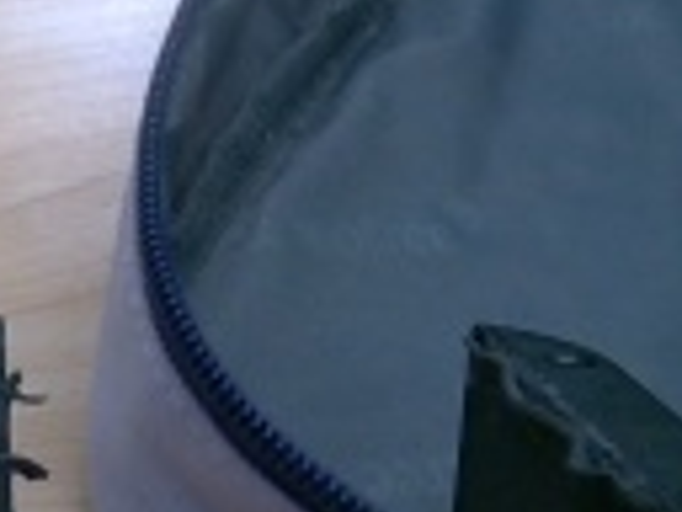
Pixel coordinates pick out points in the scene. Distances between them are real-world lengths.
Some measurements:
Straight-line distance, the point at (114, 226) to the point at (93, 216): 0.4 cm.
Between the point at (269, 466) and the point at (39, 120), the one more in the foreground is the point at (269, 466).
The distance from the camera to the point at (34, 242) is 18.4 cm.
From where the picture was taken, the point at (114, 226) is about 19.0 cm away.
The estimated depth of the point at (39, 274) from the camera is 18.1 cm.
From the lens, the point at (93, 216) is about 19.1 cm away.
